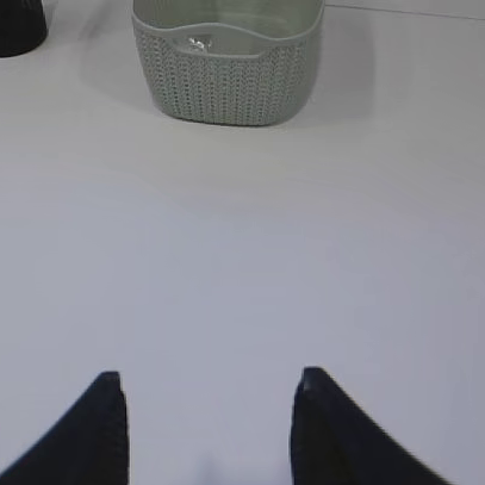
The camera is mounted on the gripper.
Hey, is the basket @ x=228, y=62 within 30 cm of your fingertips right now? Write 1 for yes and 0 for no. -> 0
